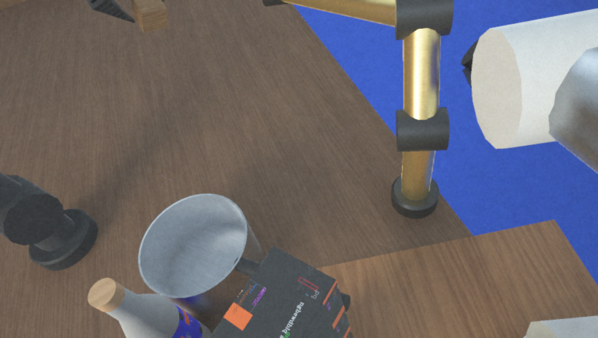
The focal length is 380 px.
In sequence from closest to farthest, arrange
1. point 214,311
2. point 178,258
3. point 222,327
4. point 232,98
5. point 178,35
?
point 222,327, point 214,311, point 178,258, point 232,98, point 178,35

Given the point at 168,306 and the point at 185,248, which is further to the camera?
the point at 185,248

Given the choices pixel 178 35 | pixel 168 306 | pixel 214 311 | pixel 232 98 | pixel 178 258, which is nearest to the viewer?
pixel 168 306

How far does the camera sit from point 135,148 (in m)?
0.852

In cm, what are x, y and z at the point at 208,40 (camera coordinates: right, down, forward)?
(-25.9, -36.8, 107.3)

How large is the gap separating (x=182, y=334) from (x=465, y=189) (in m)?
1.441

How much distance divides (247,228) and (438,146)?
0.956 feet

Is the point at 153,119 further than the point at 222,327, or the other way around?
the point at 153,119

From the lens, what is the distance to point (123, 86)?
101.2cm

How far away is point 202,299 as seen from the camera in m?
0.524

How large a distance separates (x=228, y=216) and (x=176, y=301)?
0.555ft

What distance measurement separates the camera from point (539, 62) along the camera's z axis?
0.937ft

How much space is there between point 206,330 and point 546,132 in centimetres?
49.7

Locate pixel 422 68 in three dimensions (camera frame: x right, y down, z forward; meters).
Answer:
(0.150, -0.122, 0.456)

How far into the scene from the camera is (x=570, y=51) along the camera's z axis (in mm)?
284

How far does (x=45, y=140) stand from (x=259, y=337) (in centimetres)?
91.9

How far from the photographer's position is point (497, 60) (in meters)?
0.321

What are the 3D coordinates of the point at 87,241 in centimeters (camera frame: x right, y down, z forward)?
(-38.9, 13.5, 69.2)

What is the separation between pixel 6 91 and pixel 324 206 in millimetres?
1057

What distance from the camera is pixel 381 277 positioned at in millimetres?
570

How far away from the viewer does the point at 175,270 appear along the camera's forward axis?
25.18 inches

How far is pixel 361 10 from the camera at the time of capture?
1.664ft
